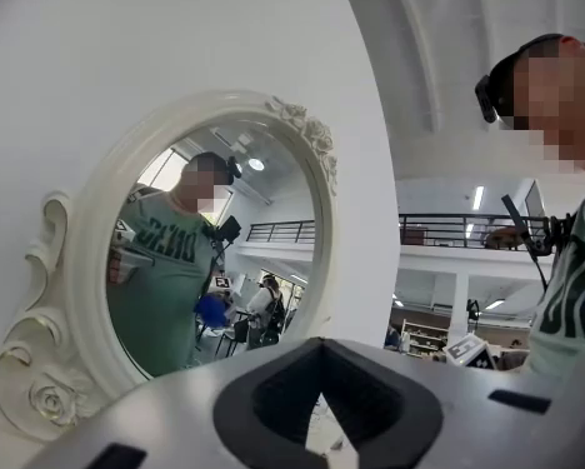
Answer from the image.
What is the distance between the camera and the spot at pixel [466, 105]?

I'd estimate 2.91 m.

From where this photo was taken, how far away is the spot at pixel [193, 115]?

I'd say 0.24 m.

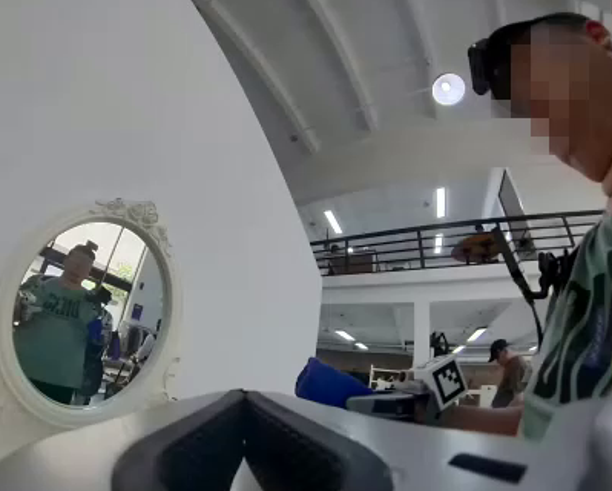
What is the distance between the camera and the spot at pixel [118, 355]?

I'd estimate 0.49 m.

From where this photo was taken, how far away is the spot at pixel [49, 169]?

I'd say 0.38 m.

